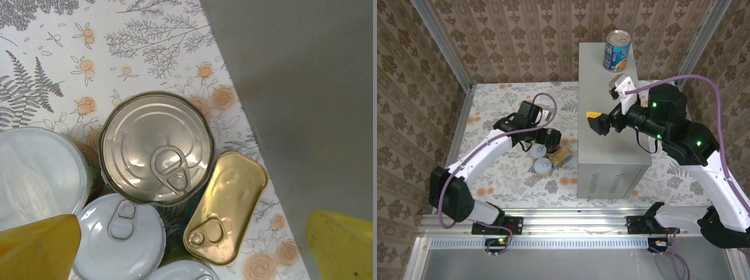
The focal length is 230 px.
(1) What's the straight distance from the floor at (x=146, y=35) over to the surface at (x=20, y=20), in mm?
Solution: 130
(2) What's the straight distance from the big can lid at (x=156, y=148) over to the gold tin at (x=226, y=207), in mm?
Solution: 100
(3) What's the straight distance from the surface at (x=126, y=195) over to the white lid at (x=119, y=236), in mm?
Solution: 59
(4) What's the straight distance from the surface at (x=160, y=69) over to the surface at (x=309, y=23), in mm?
Solution: 160
(5) What's the straight distance from the surface at (x=239, y=75) over to the surface at (x=299, y=118), in mm?
Solution: 92
(6) The white lid at (x=119, y=236) is how far from the camera, in mm?
Solution: 178
(7) Tell me if the floor at (x=146, y=35) is beyond 300 mm from the camera.
Solution: nope
